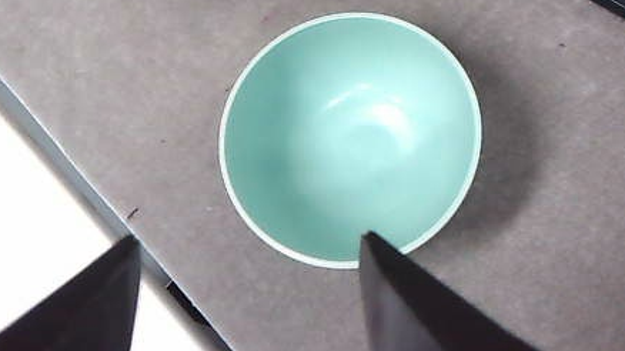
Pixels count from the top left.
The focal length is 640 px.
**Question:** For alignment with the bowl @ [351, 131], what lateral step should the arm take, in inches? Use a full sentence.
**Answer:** To line the gripper up with the bowl @ [351, 131], it needs to move 2.2 in right.

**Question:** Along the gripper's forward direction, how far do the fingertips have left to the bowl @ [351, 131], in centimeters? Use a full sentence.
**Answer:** Depth-wise, along the approach, the bowl @ [351, 131] lies in front of the fingers by 21.2 cm.

